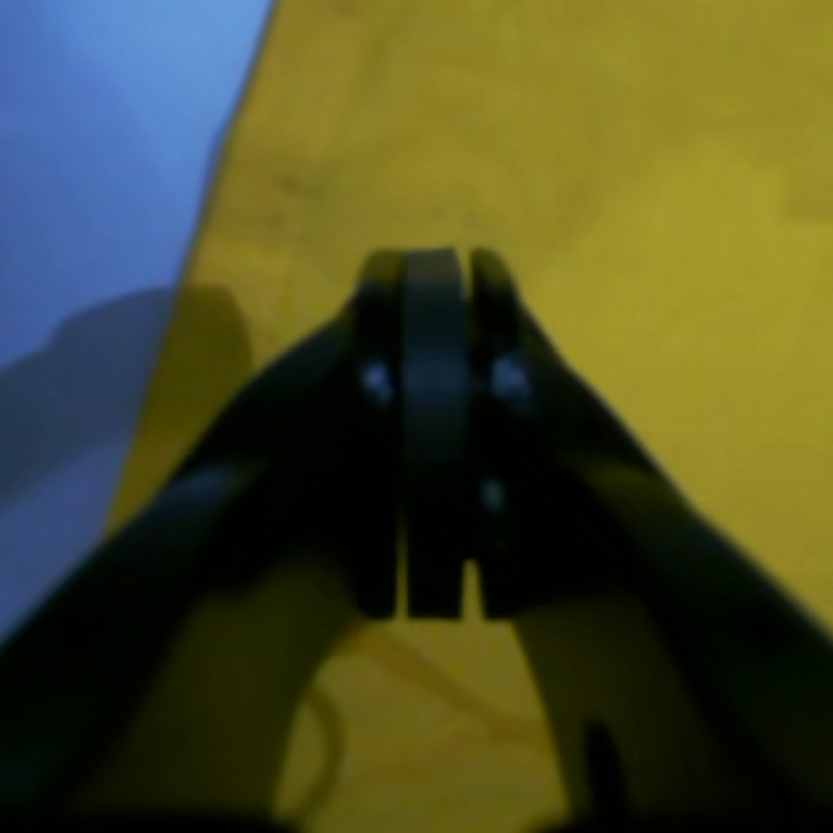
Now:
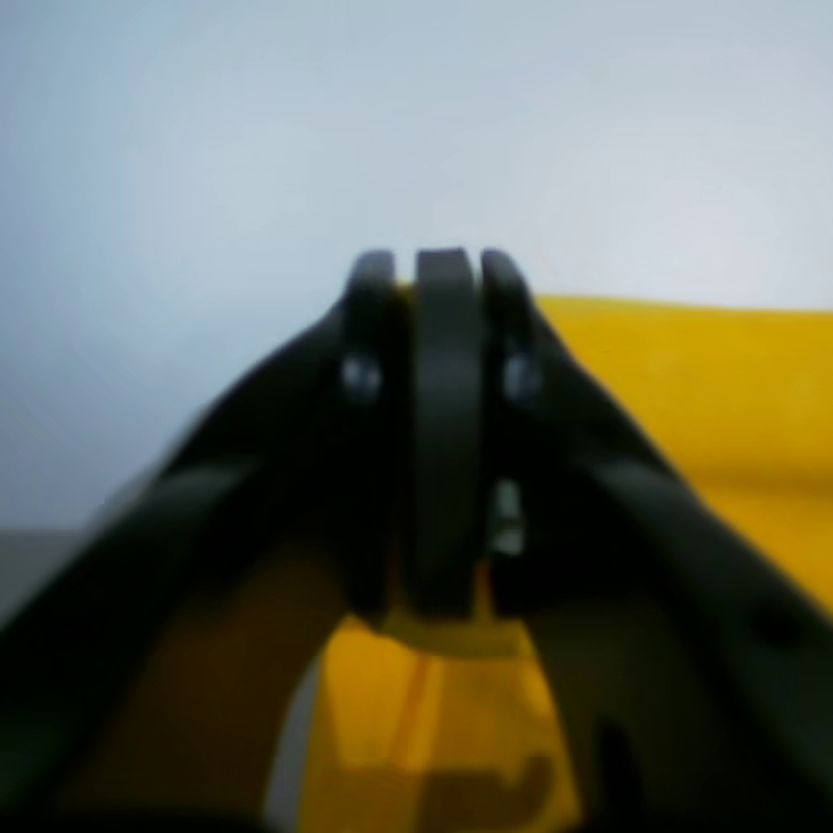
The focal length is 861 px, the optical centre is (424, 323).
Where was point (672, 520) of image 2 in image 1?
on the gripper
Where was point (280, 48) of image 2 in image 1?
out of view
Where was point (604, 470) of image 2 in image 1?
on the gripper
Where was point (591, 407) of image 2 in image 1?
on the gripper
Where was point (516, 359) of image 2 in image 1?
on the gripper
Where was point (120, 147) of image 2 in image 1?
out of view
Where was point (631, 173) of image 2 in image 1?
out of view
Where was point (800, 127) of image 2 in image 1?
out of view
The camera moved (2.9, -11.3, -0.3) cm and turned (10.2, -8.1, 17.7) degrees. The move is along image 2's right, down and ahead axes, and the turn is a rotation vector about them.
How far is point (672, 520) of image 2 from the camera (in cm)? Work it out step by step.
In image 1: it moves with the camera, so can't triangulate
Depth ~ 7.1 cm
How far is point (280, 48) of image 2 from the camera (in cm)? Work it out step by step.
In image 1: out of view, so can't triangulate
Depth ~ 21.9 cm
